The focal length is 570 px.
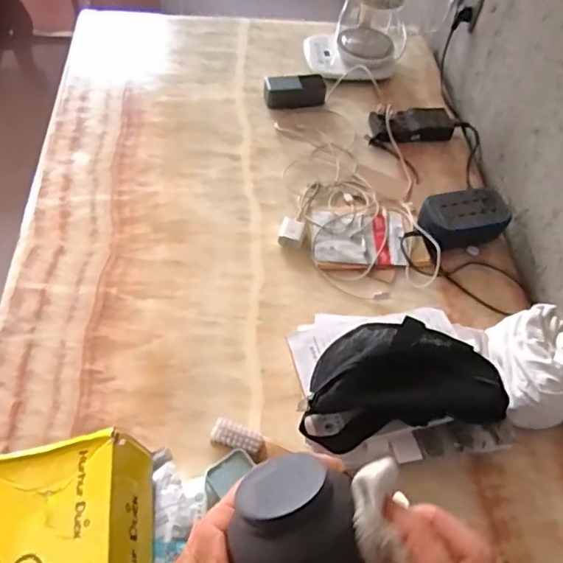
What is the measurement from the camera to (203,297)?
3.032ft

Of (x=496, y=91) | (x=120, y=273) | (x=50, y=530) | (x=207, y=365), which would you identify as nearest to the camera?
(x=50, y=530)

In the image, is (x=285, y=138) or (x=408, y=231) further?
(x=285, y=138)

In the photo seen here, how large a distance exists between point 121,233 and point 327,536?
2.738 feet

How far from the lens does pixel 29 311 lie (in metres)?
0.89

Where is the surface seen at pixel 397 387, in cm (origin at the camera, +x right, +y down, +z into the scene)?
(15.8, 14.4, 77.5)

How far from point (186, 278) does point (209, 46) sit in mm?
703

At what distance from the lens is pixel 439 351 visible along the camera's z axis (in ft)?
2.58

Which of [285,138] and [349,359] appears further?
[285,138]

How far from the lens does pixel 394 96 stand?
127.4cm

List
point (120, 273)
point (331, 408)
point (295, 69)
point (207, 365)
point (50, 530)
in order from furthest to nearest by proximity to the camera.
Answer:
1. point (295, 69)
2. point (120, 273)
3. point (207, 365)
4. point (331, 408)
5. point (50, 530)

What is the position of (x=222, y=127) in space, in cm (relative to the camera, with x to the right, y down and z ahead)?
(-12.3, -32.4, 119.4)

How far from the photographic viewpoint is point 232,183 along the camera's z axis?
3.590ft

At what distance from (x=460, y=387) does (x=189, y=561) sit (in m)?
0.57

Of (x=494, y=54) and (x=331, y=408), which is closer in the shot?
(x=331, y=408)

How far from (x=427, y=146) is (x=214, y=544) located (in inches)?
41.22

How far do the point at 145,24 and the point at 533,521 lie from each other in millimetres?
1302

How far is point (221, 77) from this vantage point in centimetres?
129.8

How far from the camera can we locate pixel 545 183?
959 millimetres

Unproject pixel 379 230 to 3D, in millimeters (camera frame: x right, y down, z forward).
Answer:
(178, -94, 1039)

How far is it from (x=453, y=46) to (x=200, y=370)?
3.204 feet

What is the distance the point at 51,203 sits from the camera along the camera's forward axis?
3.389 feet

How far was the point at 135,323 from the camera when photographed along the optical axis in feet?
2.93
